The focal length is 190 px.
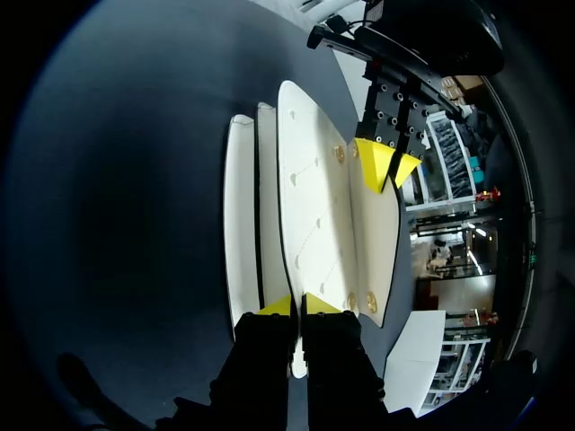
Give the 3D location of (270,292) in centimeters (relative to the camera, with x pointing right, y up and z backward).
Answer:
(-1.9, -5.1, -13.1)

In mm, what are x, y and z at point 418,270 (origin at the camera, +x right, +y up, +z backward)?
(2404, -957, -3154)

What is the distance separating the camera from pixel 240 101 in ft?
0.506

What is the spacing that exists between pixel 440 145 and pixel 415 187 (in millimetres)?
711

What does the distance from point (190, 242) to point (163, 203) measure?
0.033 metres

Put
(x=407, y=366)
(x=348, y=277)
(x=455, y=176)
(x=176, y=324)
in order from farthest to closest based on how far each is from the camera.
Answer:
(x=455, y=176)
(x=407, y=366)
(x=348, y=277)
(x=176, y=324)

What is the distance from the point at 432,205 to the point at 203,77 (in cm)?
245.0

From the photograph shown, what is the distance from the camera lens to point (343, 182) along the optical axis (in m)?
0.176

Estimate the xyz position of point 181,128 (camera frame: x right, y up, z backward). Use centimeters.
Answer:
(-8.8, 7.2, -11.3)

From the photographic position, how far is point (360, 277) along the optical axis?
0.166 m

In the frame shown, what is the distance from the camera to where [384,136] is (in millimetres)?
112

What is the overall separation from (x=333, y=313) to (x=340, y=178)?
0.405 feet

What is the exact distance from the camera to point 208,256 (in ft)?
0.399

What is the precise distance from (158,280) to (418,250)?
3919mm

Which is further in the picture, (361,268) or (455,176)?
(455,176)

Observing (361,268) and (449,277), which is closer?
(361,268)

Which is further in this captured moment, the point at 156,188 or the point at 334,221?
the point at 334,221

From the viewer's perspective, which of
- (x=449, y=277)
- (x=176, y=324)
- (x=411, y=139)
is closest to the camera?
(x=176, y=324)

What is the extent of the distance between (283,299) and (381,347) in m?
0.396

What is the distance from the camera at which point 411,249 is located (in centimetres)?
60.1

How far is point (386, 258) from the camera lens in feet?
0.416

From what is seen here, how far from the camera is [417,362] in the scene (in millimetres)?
306

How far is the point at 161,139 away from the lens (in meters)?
0.101
